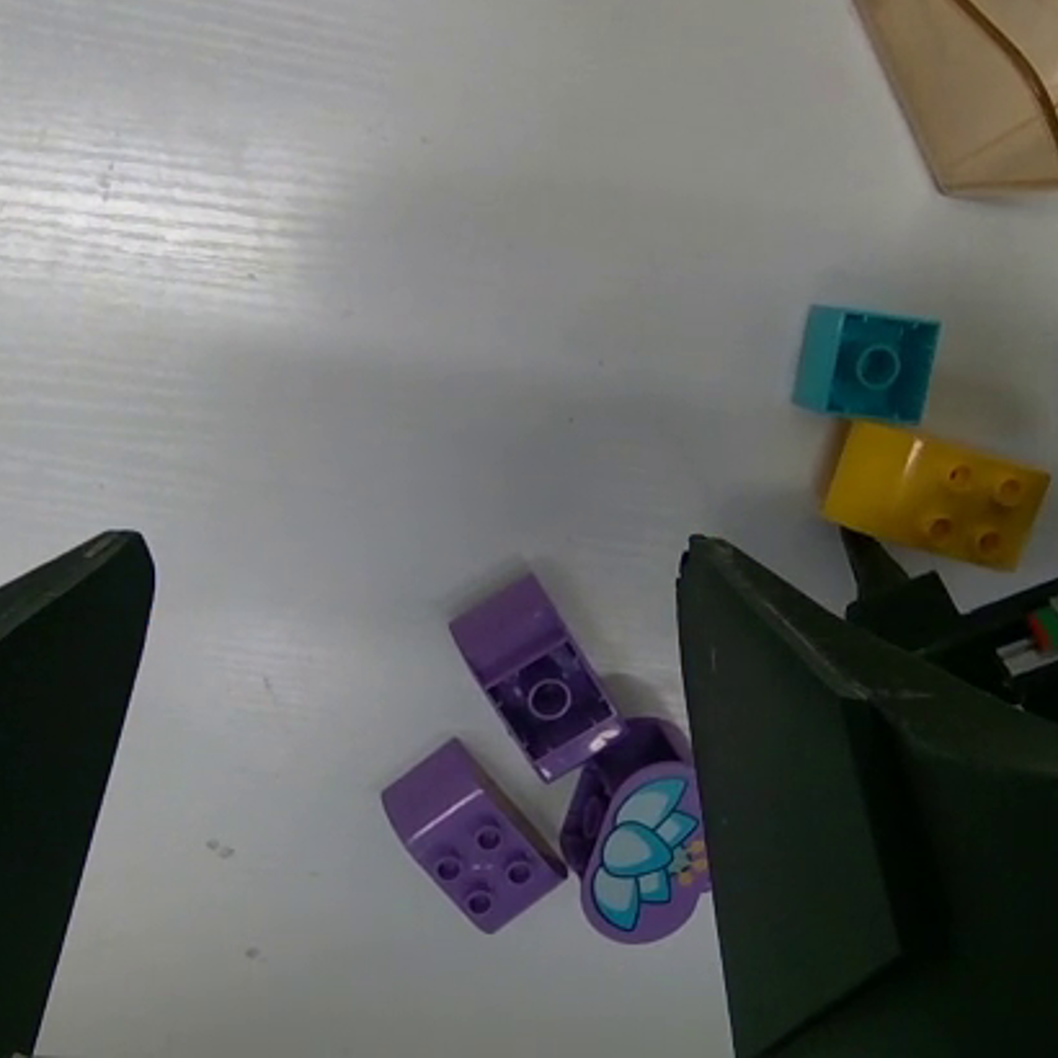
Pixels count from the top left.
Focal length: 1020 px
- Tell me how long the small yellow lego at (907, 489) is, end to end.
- Probably 5.7 centimetres.
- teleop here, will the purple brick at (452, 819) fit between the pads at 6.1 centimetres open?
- Yes
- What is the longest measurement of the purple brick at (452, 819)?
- Roughly 5.8 centimetres.
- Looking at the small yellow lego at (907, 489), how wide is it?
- It measures about 3.1 centimetres.
